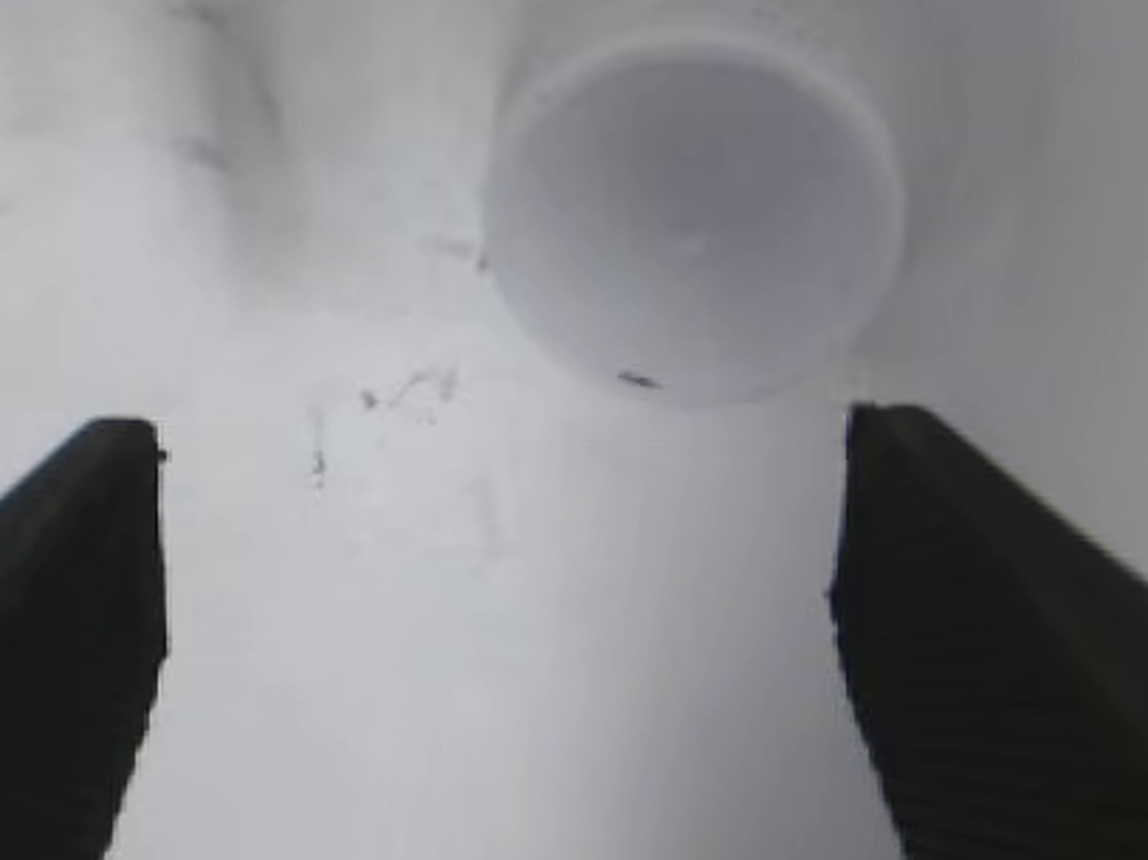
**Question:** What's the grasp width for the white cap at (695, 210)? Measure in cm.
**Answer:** About 3.8 centimeters

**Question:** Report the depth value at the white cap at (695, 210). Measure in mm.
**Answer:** About 128 millimeters

